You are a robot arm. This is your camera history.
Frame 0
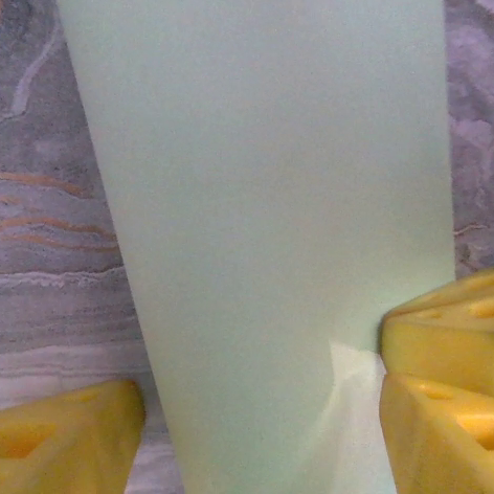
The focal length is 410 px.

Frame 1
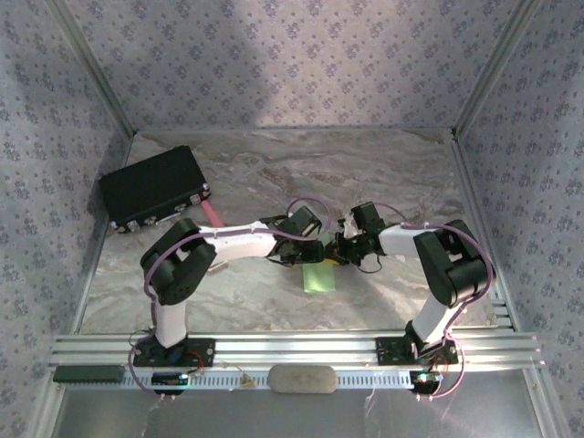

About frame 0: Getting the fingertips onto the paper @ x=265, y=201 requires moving 0 centimetres to the right, 4 centimetres up and 2 centimetres forward.
